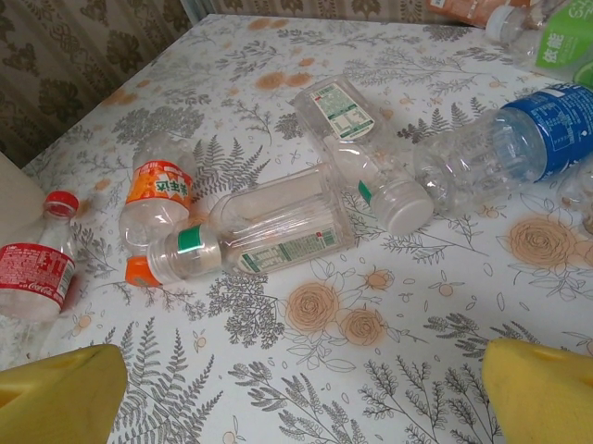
Which direction, right or left, takes the gripper closer to the orange-label bottle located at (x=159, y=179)? left
which direction does the orange-label bottle need to be dragged to reach the white cap located at (x=402, y=207), right or left? right
Along the gripper's pointing axis, does a displacement of 30 cm bring the fingertips beyond the plane level with the orange-label bottle? Answer yes or no. yes
Is advancing the gripper 30 cm enough to take its fingertips past the white cap located at (x=402, y=207)? Answer yes or no. yes
